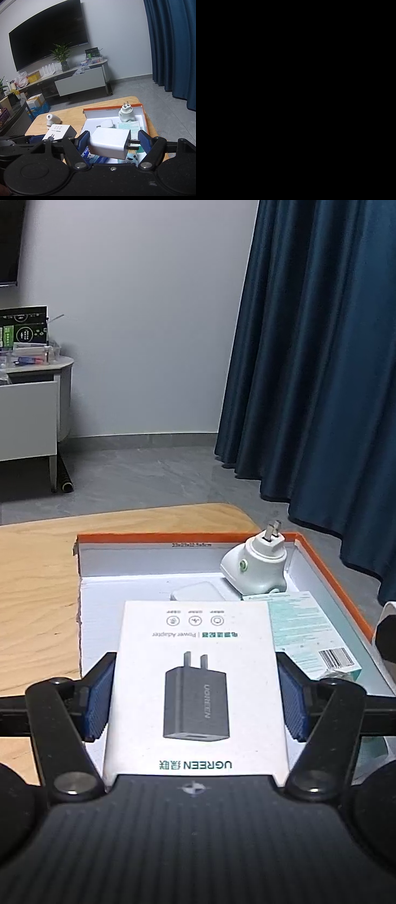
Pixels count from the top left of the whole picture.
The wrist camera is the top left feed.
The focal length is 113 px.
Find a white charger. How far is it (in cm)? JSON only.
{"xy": [109, 143], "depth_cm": 11.2}
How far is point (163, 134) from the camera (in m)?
0.772
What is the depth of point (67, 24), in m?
1.199
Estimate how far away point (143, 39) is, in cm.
146.6
